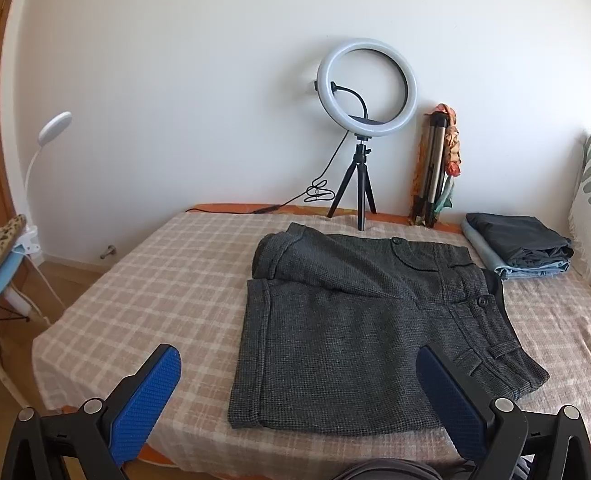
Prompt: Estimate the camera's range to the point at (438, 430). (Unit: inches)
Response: Approximately 8.1 inches

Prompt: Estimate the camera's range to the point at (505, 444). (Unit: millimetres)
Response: Approximately 39 millimetres

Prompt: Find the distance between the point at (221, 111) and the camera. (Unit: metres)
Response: Approximately 0.698 metres

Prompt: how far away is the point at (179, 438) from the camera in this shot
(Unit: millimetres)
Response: Approximately 219 millimetres

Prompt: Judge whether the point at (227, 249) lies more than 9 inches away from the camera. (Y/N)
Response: Y

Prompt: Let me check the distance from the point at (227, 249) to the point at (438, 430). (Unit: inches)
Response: Approximately 18.7 inches

